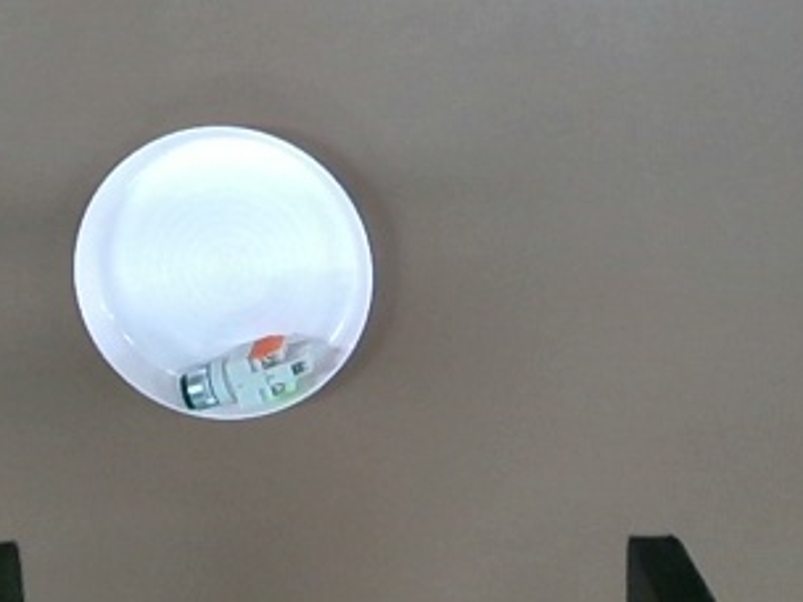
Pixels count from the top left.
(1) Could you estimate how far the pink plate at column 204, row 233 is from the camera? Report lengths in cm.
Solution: 63.5cm
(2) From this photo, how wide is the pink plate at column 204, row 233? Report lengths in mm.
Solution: 184mm
